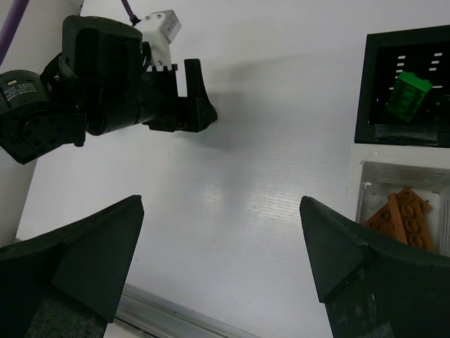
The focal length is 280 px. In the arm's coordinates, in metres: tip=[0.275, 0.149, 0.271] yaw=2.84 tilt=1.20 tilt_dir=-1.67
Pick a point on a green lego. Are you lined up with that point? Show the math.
Green lego: pixel (410, 91)
Going straight down, the gripper lands at: (317, 229)
Gap right in the image ≈ 0.120 m
Gap up in the image ≈ 0.129 m
Image right, in the arm's axes = (cos(yaw), sin(yaw)) = (cos(2.84), sin(2.84)) = (-0.955, 0.297)
Image up, in the arm's axes = (-sin(yaw), cos(yaw)) = (-0.297, -0.955)
Move = gap right × image right + gap up × image up = 0.120 × (-0.955, 0.297) + 0.129 × (-0.297, -0.955) = (-0.153, -0.088) m
Target = tip + move = (0.275, 0.149) + (-0.153, -0.088) = (0.122, 0.061) m
Distance to move = √((-0.153)² + (-0.088)²) = 0.177 m
Lined up (within 0.02 m)? 0.177 ≥ 0.02, so no
